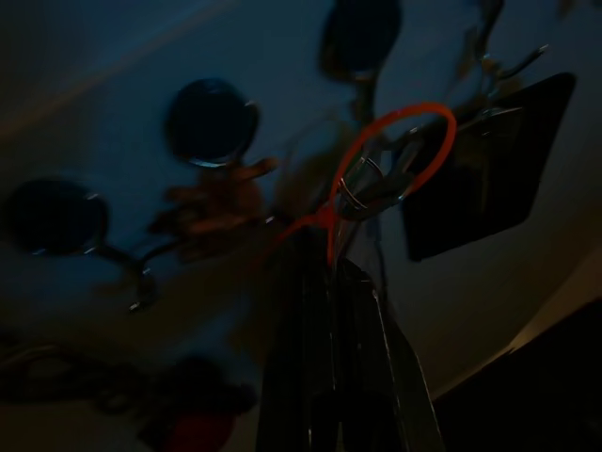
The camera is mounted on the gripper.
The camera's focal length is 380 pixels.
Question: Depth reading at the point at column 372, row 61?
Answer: approx. 3.8 inches

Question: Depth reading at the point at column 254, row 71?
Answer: approx. 3.4 inches

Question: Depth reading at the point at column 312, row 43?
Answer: approx. 3.5 inches

